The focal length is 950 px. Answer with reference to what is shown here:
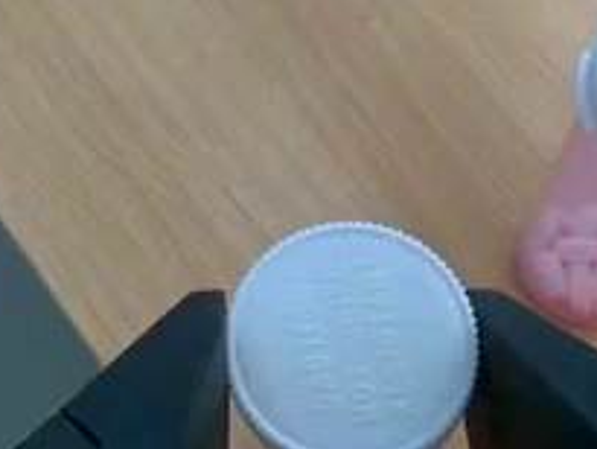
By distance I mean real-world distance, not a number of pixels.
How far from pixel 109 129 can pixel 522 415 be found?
0.11 meters

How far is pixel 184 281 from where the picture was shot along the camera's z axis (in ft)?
0.55

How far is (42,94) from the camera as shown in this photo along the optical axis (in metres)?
0.18

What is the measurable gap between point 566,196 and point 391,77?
0.06 meters

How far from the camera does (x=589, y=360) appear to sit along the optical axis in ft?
0.29

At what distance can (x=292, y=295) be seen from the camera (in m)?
0.10

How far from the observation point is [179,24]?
0.621 ft

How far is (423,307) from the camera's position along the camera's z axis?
98 mm

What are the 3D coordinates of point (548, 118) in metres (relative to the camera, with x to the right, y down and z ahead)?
(0.047, -0.020, 0.179)

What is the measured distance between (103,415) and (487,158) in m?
0.12

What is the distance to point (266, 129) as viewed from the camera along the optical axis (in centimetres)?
17.9

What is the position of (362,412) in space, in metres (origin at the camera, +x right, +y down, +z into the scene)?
(0.006, 0.018, 0.094)

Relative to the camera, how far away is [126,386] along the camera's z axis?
0.08m

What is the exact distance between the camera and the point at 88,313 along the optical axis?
164mm

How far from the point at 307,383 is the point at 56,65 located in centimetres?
11.3

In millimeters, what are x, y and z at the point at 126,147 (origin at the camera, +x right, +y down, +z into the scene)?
(-33, -15, 178)

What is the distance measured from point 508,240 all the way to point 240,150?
52 millimetres

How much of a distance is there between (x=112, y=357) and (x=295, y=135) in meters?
0.05
